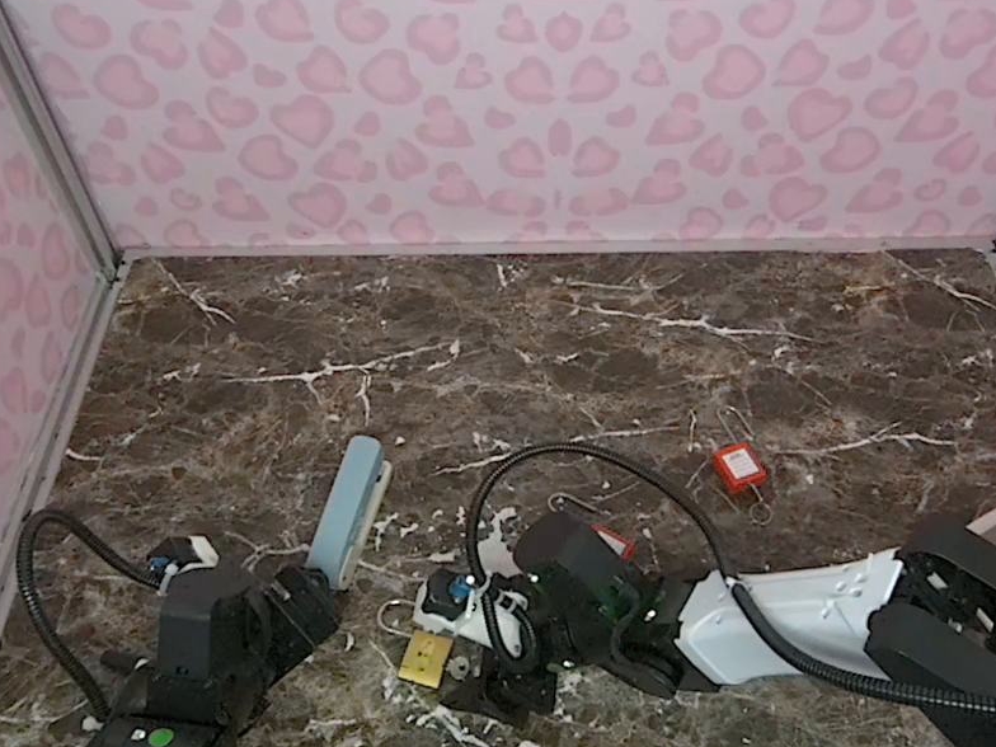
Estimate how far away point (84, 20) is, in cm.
101.3
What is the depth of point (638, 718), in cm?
85.8
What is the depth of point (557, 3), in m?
1.009
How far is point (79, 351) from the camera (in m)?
1.189
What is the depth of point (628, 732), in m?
0.850
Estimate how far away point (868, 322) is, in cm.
115.9
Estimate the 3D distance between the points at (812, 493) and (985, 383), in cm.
27.0
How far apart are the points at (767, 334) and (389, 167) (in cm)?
50.3
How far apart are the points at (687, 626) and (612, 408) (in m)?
0.443
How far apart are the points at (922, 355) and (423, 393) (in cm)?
58.9
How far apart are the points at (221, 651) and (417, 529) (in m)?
0.336
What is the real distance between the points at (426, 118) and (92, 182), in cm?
43.3
